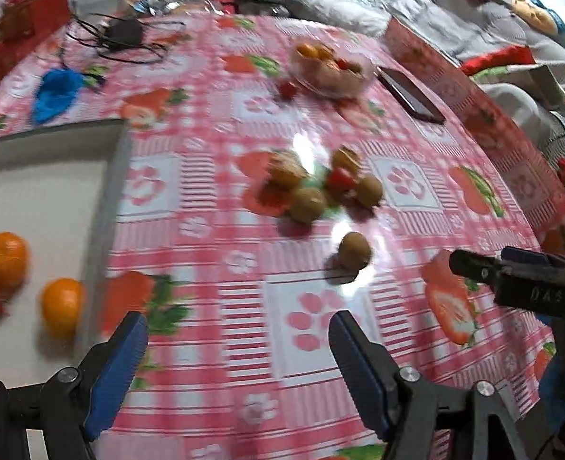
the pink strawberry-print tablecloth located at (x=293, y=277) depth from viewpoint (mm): 190
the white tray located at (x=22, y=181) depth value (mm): 185
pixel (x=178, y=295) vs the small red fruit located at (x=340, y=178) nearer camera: pixel (x=178, y=295)
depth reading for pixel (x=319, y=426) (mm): 137
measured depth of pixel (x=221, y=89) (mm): 314
